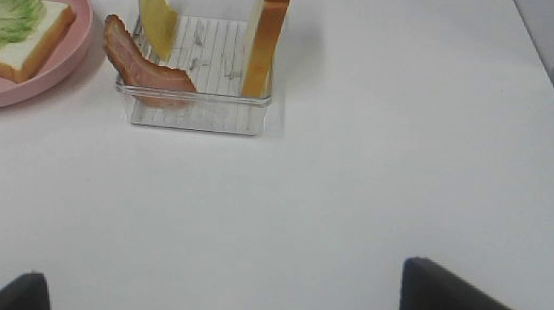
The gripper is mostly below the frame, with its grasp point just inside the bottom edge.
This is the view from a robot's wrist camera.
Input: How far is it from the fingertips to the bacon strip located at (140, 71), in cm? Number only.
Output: 37.5
